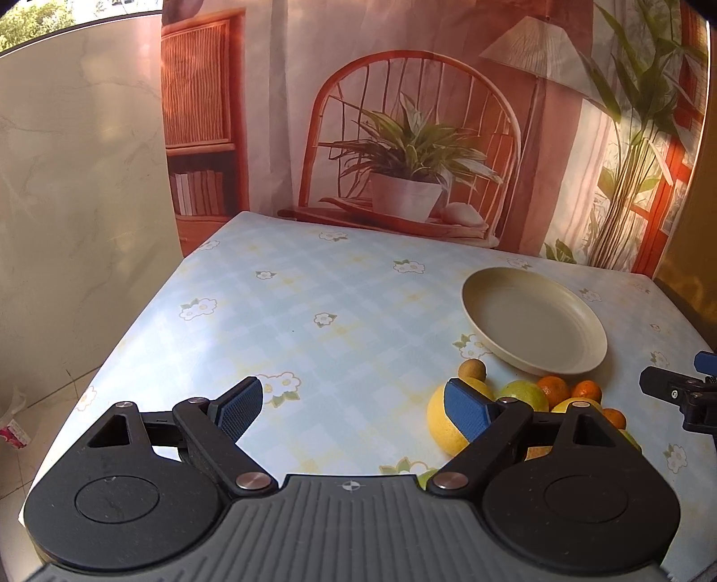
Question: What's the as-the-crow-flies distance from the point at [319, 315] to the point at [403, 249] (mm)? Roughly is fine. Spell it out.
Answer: Two hundred four millimetres

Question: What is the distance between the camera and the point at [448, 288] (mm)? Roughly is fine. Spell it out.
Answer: Four hundred twenty-two millimetres

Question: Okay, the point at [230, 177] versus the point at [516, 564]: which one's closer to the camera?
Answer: The point at [516, 564]

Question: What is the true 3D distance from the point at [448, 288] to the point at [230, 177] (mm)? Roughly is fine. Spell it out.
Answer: Four hundred ninety-nine millimetres

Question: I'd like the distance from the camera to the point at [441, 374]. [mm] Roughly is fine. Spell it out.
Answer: Three hundred four millimetres

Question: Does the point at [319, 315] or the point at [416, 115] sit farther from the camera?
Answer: The point at [416, 115]

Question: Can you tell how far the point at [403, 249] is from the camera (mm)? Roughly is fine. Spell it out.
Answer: Five hundred two millimetres

